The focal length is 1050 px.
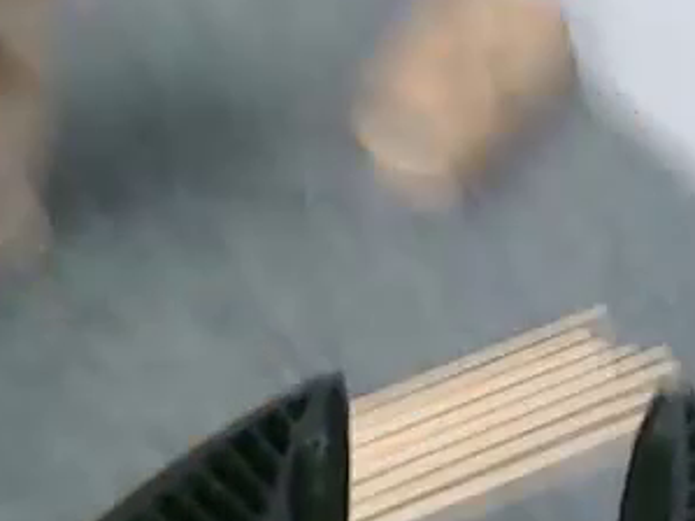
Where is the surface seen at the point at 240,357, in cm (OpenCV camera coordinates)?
(-4.2, 3.8, 41.6)

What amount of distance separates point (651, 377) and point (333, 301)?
0.147 metres

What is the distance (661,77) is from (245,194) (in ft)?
0.703

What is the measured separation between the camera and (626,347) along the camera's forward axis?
18.43 inches

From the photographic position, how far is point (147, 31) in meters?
0.487

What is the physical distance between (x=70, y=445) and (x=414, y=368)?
0.138m

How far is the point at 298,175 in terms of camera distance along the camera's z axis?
1.544 feet

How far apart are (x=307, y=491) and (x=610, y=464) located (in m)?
0.336

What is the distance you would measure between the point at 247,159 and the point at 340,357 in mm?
102

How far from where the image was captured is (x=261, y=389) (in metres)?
0.410

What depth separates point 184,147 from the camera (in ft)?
1.511

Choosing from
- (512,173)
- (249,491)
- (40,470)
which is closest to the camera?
(249,491)

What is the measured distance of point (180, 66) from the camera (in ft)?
1.581

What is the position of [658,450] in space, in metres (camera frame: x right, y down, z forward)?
(0.035, 0.022, 0.119)

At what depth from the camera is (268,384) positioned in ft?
1.353

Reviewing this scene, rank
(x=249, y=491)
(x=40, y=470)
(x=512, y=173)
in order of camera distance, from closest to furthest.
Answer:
(x=249, y=491) → (x=40, y=470) → (x=512, y=173)

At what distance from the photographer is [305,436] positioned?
120mm

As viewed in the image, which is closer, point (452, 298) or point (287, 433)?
point (287, 433)

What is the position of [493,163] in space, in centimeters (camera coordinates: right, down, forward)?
(7.1, -4.7, 50.5)

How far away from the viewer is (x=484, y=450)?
1.369 feet

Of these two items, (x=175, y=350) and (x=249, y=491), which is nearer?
(x=249, y=491)

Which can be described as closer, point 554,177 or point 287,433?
point 287,433

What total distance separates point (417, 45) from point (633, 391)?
0.649ft
